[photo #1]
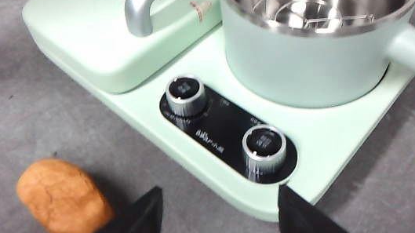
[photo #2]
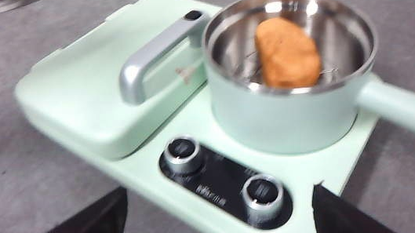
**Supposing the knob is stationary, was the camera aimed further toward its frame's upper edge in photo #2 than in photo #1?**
Yes

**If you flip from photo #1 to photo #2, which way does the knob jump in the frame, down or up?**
Down

